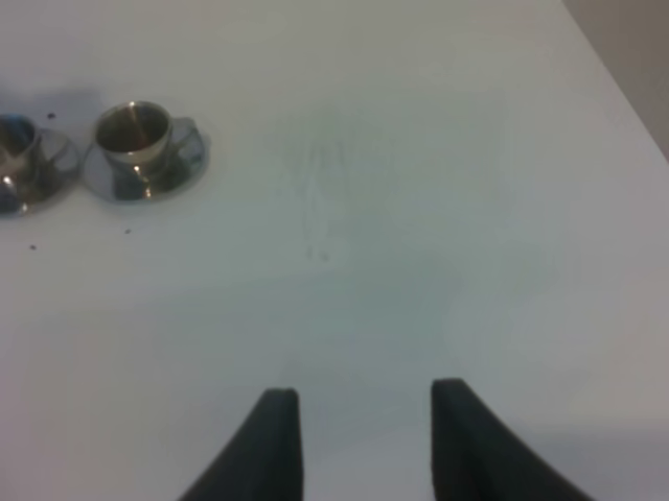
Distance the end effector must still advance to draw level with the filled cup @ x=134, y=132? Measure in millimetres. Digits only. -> 388
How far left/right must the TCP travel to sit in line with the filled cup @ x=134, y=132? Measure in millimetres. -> left 155
